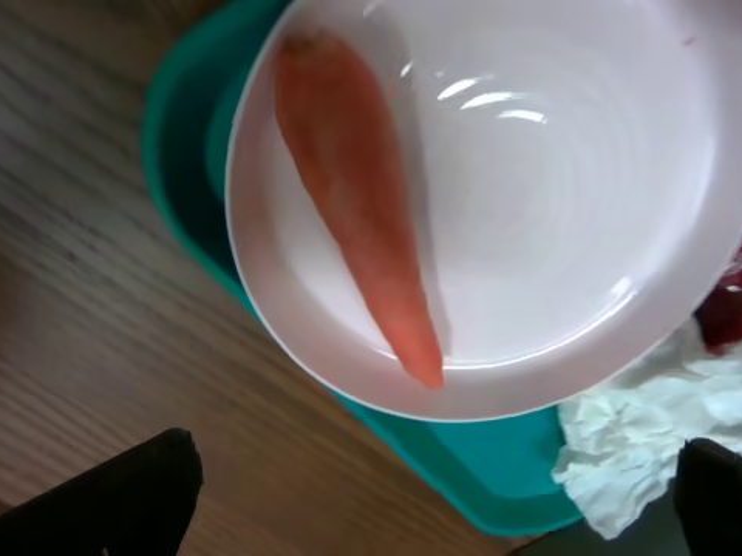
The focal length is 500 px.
Tell me which way, left or right, the TCP should go for the carrot @ (x=356, y=201). Tell me briefly. Answer: left
What distance is the carrot @ (x=356, y=201) from the camera at? Tell me briefly. Answer: The carrot @ (x=356, y=201) sits about 0.145m away.
Report the carrot @ (x=356, y=201)'s offset above or below the gripper's aim line in the gripper frame. Tell me briefly. Answer: Target offset 0.029m up.
